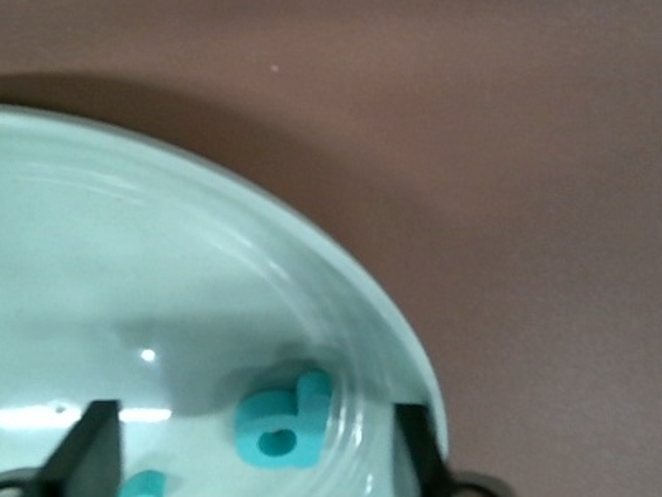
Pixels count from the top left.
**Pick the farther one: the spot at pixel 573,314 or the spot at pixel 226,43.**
That would be the spot at pixel 573,314.

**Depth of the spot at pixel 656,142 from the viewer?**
Approximately 5.5 inches.

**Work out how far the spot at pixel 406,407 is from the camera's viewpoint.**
That's 5.9 inches.

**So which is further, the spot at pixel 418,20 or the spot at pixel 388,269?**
That's the spot at pixel 388,269.

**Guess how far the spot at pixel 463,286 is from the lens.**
Estimated at 6.2 inches.

